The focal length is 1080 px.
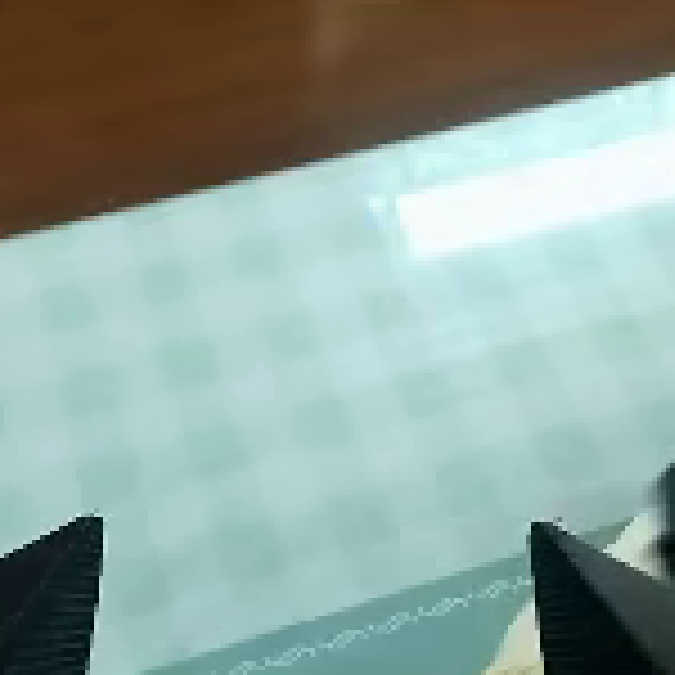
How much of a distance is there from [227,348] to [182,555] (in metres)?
0.162

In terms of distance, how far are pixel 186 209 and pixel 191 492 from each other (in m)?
0.243

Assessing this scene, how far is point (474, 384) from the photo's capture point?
0.775m

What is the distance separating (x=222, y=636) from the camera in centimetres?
67.4

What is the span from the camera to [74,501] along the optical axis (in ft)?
2.369

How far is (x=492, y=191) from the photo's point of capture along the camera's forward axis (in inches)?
34.20

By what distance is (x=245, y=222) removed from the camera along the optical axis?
0.849 metres

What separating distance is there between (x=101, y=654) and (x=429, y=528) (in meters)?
0.227

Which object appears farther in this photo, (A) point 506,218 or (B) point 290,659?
(A) point 506,218

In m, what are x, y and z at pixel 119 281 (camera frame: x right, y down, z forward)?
(-0.165, -0.042, 0.820)

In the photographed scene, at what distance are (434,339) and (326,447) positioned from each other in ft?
0.389

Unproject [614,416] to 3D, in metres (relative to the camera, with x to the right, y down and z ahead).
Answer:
(0.195, 0.056, 0.763)

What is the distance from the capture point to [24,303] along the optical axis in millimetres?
809

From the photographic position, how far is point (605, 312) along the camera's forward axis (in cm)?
80.9

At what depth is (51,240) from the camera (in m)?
0.837

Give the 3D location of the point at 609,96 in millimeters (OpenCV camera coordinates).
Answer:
(230, -203, 926)

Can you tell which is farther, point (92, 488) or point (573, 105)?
point (573, 105)

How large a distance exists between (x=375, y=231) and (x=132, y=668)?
1.234 ft

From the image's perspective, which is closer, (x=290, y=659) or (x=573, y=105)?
(x=290, y=659)

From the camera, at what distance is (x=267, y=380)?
30.52 inches

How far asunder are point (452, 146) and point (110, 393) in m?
0.346
